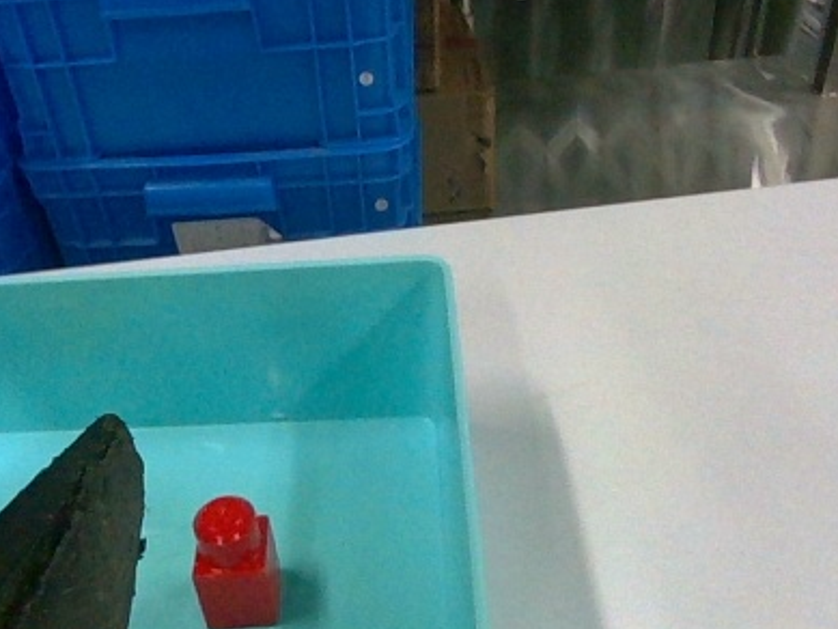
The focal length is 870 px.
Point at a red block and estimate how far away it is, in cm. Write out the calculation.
Position in the image: (233, 563)
Opposite edges: (228, 495), (242, 628)
Size in pixels = √((242 - 228)² + (628 - 495)²) = 134 px
Physical size ≈ 5.6 cm
Distance from the camera = focal length · physical size / size in pixels = 870 · 5.6 / 134 = 36.4 cm
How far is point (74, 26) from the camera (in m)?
0.635
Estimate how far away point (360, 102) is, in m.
0.652
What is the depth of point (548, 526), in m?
0.420
